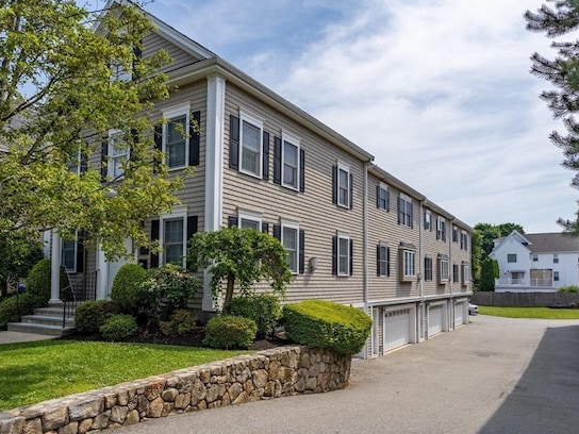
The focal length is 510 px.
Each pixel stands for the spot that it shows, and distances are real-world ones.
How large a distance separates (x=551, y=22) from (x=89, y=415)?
7049 mm

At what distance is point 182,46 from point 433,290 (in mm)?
21332

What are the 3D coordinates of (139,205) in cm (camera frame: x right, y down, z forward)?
(-239, -18, 816)

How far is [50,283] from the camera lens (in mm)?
14761

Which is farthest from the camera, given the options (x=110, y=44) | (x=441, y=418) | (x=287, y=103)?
(x=287, y=103)

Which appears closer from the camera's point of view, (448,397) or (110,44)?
(110,44)

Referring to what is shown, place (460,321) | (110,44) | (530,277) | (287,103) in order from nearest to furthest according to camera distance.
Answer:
1. (110,44)
2. (287,103)
3. (460,321)
4. (530,277)

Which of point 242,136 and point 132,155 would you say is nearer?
point 132,155

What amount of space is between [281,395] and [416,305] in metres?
17.5

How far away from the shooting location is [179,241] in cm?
1268

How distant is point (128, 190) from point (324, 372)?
21.5 ft

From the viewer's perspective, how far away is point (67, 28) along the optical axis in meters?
7.23

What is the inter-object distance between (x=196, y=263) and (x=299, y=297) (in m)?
4.47

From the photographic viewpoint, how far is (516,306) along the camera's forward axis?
5373 centimetres

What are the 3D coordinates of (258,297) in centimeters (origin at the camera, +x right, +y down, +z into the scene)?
(-74, 190, 1199)

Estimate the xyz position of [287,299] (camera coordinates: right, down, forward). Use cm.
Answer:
(-4, 230, 1414)

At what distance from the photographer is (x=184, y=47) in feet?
42.5

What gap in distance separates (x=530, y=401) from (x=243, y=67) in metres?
11.1

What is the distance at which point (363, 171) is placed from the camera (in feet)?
65.5

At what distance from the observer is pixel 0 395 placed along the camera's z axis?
6632 mm

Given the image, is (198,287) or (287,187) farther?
(287,187)

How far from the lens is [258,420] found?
7.84 m

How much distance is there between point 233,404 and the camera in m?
8.92
